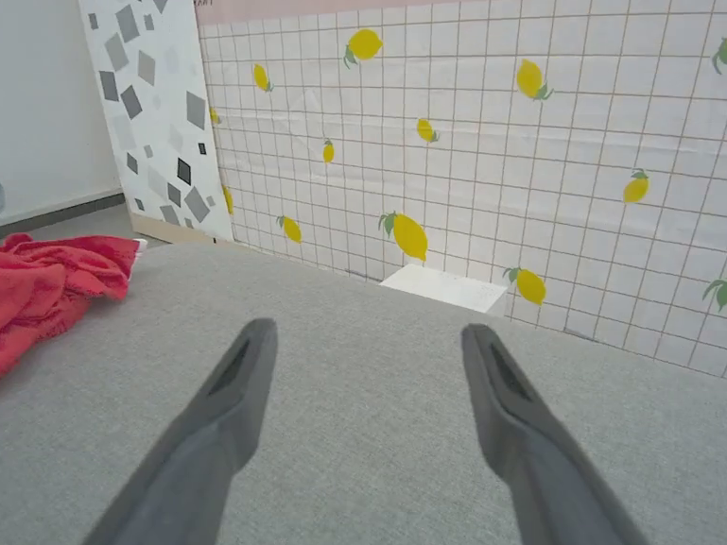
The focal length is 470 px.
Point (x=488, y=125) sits 79.1 cm from the camera.
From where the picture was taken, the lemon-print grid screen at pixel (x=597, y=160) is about 71.5 cm away.
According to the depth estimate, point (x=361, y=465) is 22.7 cm from the camera.
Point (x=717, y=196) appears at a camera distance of 64.4 cm.
